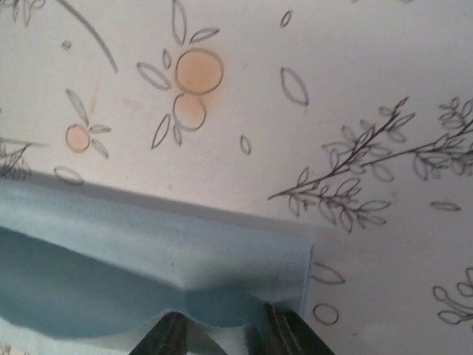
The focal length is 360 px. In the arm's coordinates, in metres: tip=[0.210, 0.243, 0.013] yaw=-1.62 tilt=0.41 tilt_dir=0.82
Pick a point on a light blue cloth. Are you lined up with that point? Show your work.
Light blue cloth: pixel (66, 265)
Where the gripper would land: (235, 328)
Gap right in the image: about -0.057 m
Gap up in the image: about 0.012 m
Image right, in the arm's axes = (cos(yaw), sin(yaw)) = (cos(-1.62), sin(-1.62)) = (-0.049, -0.999)
Image up, in the arm's axes = (-sin(yaw), cos(yaw)) = (0.999, -0.049)
Move = gap right * image right + gap up * image up = -0.057 * (-0.049, -0.999) + 0.012 * (0.999, -0.049) = (0.015, 0.056) m
Goal = tip + move = (0.210, 0.243) + (0.015, 0.056) = (0.225, 0.299) m
Distance to move = sqrt(0.015^2 + 0.056^2) = 0.058 m
Lined up (within 0.02 m)? 0.058 >= 0.02, so no
